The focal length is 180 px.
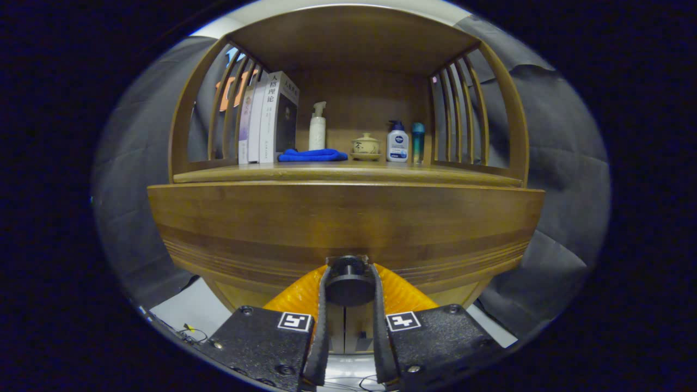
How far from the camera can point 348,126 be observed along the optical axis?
1.540 ft

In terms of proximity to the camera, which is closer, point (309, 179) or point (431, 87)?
point (309, 179)

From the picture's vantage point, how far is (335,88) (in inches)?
16.91

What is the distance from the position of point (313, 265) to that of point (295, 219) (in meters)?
0.055

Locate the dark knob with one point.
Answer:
(349,279)

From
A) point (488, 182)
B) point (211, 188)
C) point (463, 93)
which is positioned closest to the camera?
point (211, 188)

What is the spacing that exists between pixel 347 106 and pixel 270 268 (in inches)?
19.65

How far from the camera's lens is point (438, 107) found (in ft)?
1.337

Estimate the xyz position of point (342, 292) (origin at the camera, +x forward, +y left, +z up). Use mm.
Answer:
(104, 8, -73)

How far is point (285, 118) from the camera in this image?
14.60 inches

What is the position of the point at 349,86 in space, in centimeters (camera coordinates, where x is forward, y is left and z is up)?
(42.9, 1.1, 39.7)

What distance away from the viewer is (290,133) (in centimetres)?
42.6

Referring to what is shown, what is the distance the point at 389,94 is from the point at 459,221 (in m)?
0.488

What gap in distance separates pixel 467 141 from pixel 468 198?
0.838 feet

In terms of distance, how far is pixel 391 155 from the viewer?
0.460 meters

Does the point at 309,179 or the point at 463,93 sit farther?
the point at 463,93

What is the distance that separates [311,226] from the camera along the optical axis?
14.5 cm

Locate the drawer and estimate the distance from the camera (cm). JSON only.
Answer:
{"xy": [343, 218], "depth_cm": 14.5}

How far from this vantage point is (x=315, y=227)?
146 millimetres
